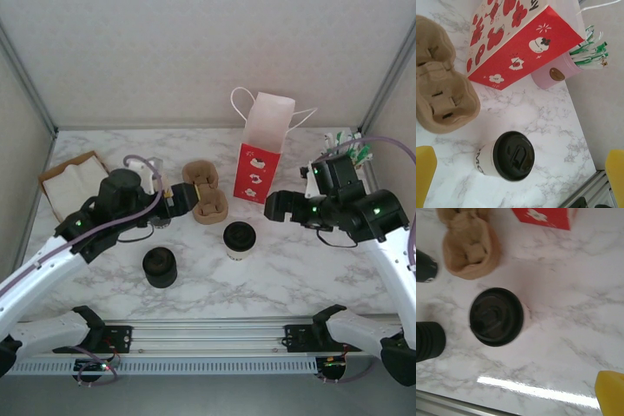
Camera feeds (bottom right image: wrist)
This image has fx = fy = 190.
Operator: What does the coffee at pixel (496, 316) measure across?
Robot: 8.1 centimeters
